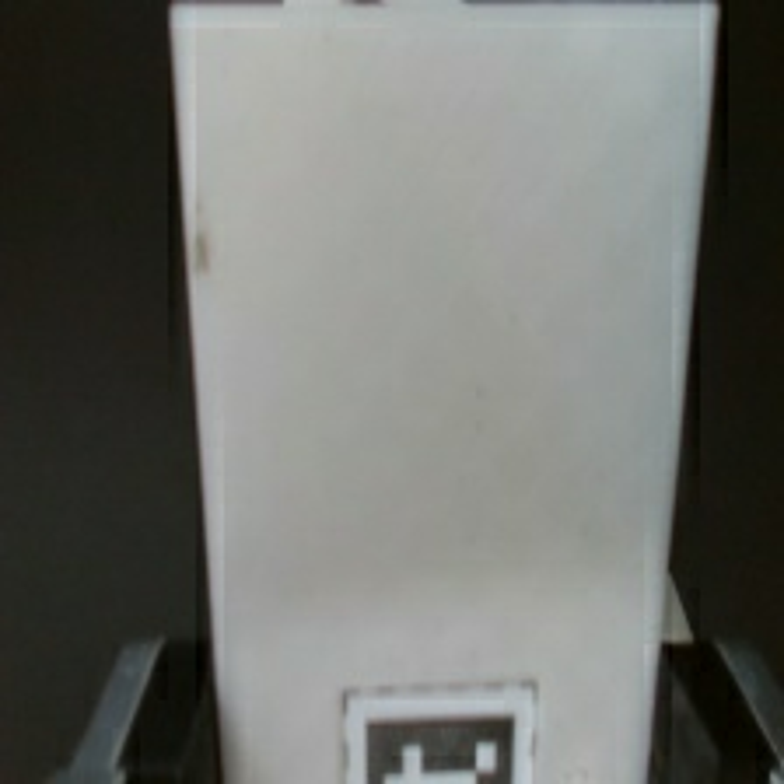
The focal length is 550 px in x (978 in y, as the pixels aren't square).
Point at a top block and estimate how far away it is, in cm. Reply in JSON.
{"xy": [421, 351], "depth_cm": 5.5}
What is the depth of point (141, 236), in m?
0.250
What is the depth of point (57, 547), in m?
0.290
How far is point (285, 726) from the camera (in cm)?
6.2
